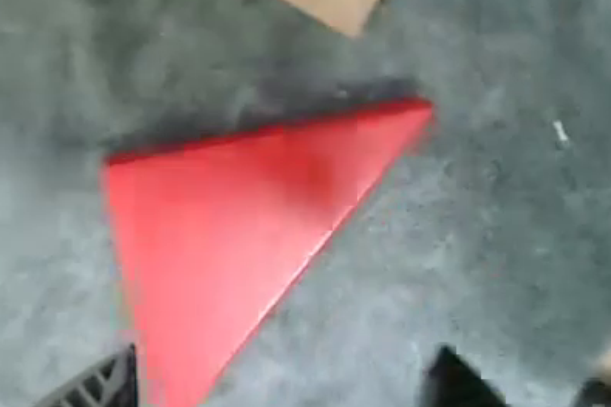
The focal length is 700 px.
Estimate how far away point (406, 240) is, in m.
0.16
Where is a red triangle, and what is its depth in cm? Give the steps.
Position in the image: (220, 218)
Opposite edges: (153, 153), (299, 272)
Apparent span = sqrt((299 - 153)^2 + (272 - 153)^2) = 188 px
Actual span: about 4.0 cm
Distance from the camera = focal length * actual span / apparent span = 700 * 4.0 / 188 = 14.9 cm
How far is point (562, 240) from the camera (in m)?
0.16
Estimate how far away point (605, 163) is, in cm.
15.3
